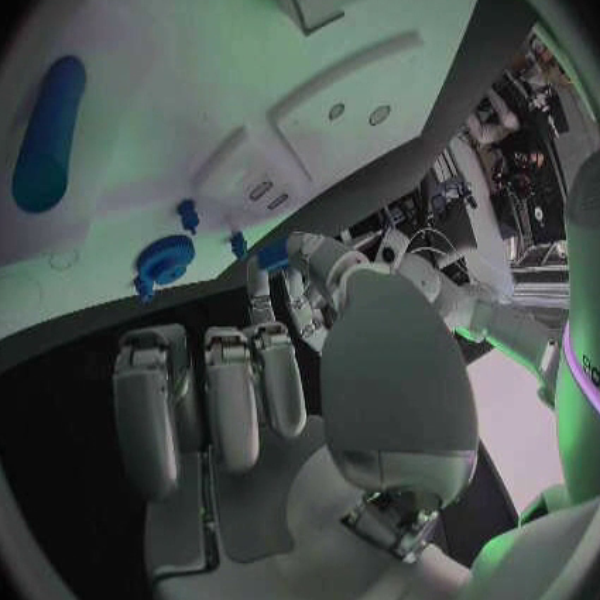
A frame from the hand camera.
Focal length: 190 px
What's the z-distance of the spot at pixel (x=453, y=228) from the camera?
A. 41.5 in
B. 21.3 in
A. 41.5 in
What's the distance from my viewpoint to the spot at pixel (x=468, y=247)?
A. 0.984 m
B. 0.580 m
A. 0.984 m
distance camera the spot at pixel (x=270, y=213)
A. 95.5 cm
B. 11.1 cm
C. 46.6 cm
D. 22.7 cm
D. 22.7 cm
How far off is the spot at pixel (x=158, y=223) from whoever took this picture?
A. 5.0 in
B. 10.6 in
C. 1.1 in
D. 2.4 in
A. 5.0 in
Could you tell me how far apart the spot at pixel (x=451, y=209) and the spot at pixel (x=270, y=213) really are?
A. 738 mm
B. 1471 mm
B. 1471 mm
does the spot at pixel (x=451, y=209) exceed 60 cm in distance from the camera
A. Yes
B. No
A. Yes
